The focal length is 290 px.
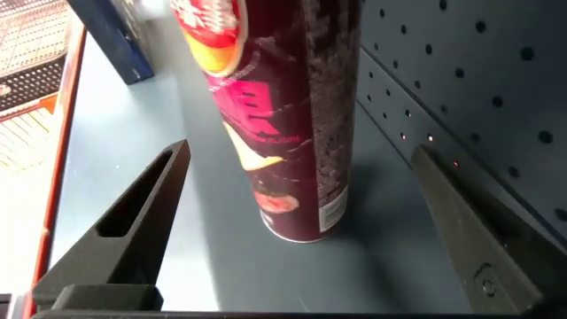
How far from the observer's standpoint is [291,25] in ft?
0.270

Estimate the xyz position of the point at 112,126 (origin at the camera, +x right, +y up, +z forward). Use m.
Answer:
(-0.180, 0.035, 0.306)

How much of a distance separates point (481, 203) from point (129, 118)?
0.323m

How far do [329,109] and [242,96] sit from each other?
35 mm

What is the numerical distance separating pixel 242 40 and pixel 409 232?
0.179 m

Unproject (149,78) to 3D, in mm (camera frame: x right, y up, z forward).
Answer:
(-161, 98, 347)

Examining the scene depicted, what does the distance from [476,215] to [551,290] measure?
0.023m

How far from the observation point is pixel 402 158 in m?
0.235

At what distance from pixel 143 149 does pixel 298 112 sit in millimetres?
226

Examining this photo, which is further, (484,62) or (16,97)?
(16,97)

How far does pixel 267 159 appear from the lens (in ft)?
0.434

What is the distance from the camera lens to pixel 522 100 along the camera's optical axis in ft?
0.402

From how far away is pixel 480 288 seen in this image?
0.080 meters

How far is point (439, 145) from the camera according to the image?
185 millimetres

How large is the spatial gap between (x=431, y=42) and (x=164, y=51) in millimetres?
331

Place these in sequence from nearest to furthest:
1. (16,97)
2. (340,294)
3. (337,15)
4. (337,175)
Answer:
(337,15) < (337,175) < (340,294) < (16,97)

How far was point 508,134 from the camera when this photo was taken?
0.442ft

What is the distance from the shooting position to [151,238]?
0.086 meters

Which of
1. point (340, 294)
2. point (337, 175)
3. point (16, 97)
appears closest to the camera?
point (337, 175)

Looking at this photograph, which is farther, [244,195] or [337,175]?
[244,195]

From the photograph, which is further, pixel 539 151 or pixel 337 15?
pixel 539 151

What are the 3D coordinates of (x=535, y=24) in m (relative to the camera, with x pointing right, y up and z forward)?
(0.095, 0.051, 0.108)

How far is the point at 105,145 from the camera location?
0.953 ft
